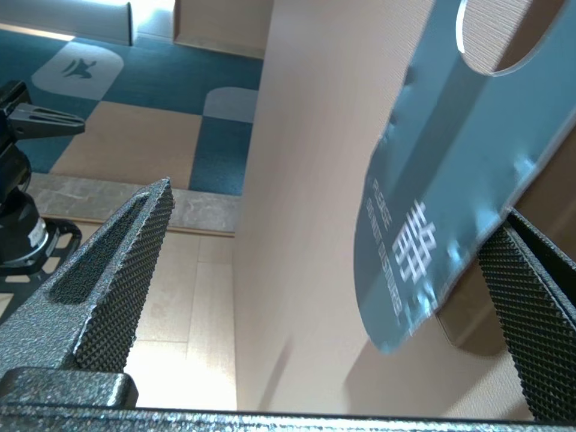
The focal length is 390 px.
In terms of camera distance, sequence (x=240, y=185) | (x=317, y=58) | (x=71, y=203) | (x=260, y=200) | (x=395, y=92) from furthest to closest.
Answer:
(x=240, y=185) → (x=71, y=203) → (x=260, y=200) → (x=317, y=58) → (x=395, y=92)

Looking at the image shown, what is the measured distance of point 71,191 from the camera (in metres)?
1.42

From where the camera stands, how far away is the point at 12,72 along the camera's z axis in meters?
2.12

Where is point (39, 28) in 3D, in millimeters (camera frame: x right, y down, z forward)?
(-1694, -1278, 2598)

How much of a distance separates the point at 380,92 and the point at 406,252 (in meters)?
0.19

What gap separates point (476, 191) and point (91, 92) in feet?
7.81

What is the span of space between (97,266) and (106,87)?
2419mm

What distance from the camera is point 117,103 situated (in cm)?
203.6

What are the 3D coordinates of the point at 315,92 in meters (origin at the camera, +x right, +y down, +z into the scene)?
(0.034, -0.151, 0.473)

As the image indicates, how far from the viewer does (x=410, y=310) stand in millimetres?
132

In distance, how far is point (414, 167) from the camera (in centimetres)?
14.4

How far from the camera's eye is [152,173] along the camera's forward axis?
1613mm

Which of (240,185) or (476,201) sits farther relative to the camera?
(240,185)

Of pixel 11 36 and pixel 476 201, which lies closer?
pixel 476 201

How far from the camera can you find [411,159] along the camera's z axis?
0.481 feet

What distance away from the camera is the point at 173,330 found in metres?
1.07

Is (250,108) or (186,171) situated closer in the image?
(186,171)

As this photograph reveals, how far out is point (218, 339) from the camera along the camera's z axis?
1.07 metres

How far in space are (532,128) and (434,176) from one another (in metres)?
0.04

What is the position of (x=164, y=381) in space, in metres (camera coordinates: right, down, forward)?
(-0.309, 0.412, 0.958)

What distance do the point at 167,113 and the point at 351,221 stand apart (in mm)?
1929

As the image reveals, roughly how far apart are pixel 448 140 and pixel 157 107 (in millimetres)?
2176

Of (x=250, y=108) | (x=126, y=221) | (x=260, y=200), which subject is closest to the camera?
(x=126, y=221)
